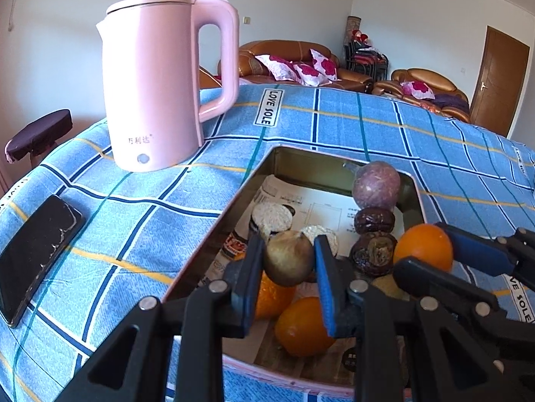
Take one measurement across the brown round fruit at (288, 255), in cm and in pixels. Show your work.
True size ≈ 2.8 cm
Edges: (288, 230), (288, 287)
Apparent size = 287 - 230 = 57 px
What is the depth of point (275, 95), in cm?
39.0
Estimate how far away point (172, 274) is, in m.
0.147
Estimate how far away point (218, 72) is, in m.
2.257
